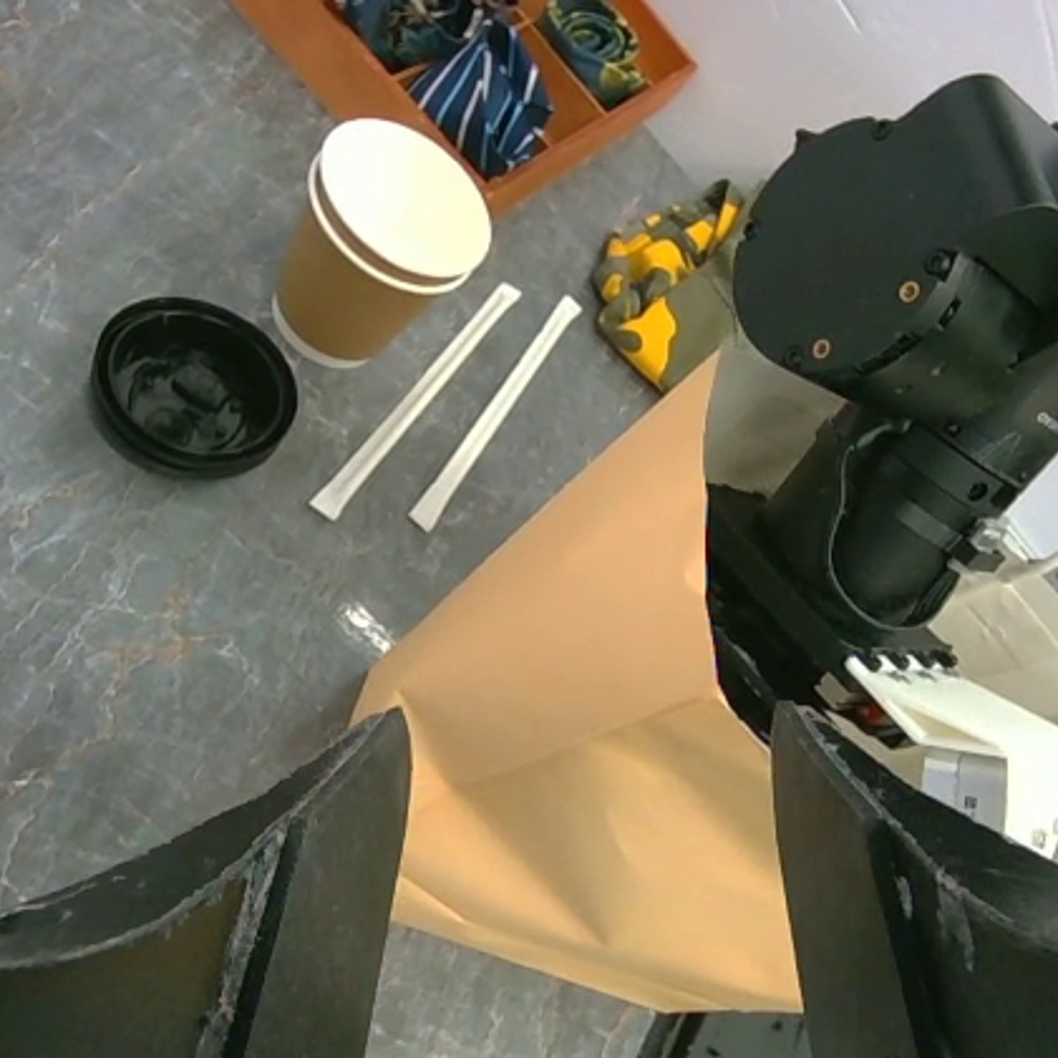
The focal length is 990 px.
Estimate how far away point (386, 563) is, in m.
0.515
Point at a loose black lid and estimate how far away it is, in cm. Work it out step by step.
Pixel: (190, 384)
Edges: (91, 389), (295, 389)
Size in the image = 295 - 91 = 204 px
Physical size ≈ 9.1 cm
Distance = focal length * physical size / size in the image = 990 * 9.1 / 204 = 44.2 cm
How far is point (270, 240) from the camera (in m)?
0.548
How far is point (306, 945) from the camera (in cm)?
9.8
